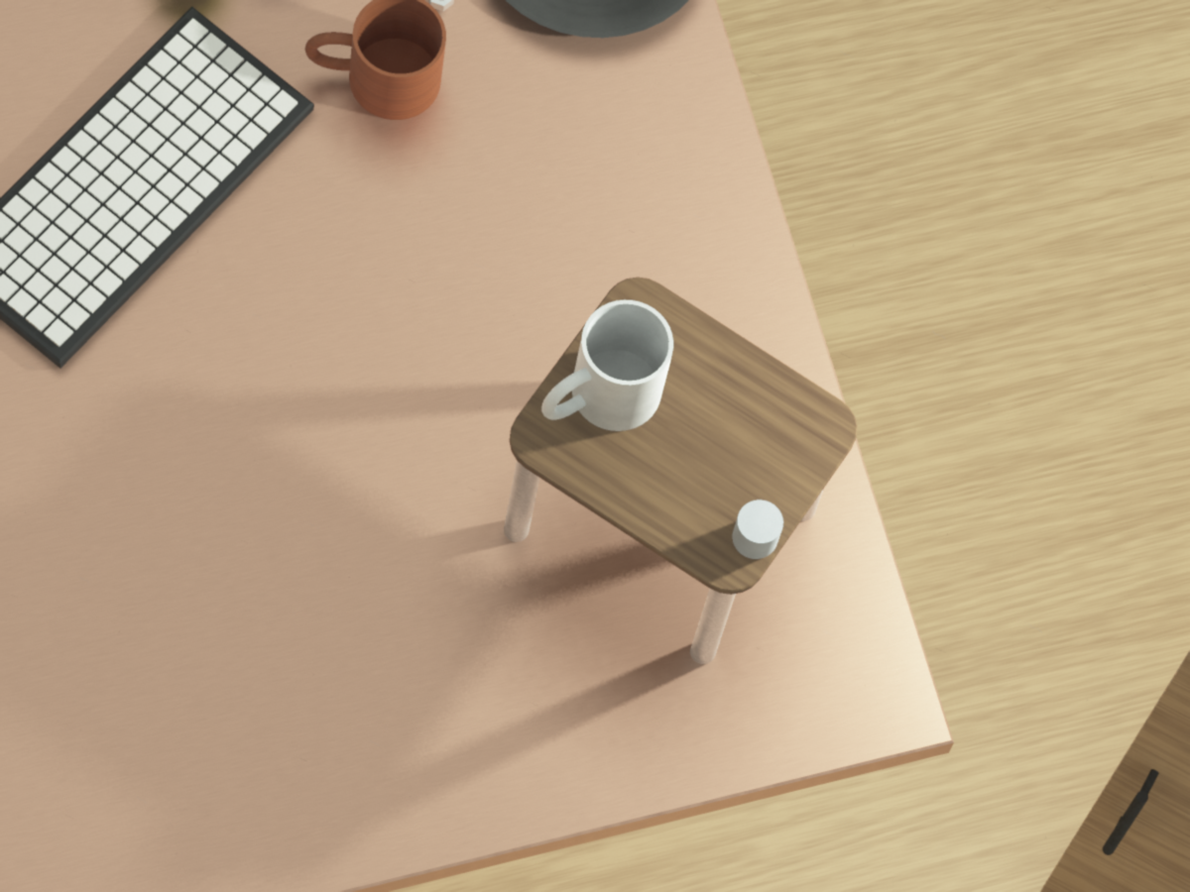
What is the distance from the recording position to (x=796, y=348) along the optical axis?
12.227 ft

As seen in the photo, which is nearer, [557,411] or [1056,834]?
[557,411]

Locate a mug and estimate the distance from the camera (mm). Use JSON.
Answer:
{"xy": [617, 368], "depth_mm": 3501}

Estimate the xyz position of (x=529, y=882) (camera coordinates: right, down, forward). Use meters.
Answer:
(-0.063, 0.417, 4.484)

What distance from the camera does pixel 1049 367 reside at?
472.6 centimetres

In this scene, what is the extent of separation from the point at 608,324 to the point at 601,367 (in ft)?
0.176

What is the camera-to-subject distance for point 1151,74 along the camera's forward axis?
4.857 metres

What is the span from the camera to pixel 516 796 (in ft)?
11.717

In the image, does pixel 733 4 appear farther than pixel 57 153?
Yes

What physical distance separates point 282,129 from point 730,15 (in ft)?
3.872

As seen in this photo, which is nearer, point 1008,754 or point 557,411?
point 557,411

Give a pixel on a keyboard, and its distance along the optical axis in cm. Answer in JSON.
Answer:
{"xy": [136, 181], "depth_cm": 371.3}

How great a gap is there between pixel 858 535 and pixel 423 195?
0.442 metres

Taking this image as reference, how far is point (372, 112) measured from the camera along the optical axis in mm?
3768

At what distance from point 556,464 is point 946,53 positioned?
148.8 centimetres

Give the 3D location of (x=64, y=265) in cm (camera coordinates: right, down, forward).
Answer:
(-41.5, -14.2, 368.2)

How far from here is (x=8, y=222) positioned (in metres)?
3.691

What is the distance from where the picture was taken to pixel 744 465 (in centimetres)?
348.5

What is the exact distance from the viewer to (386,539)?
3639 millimetres
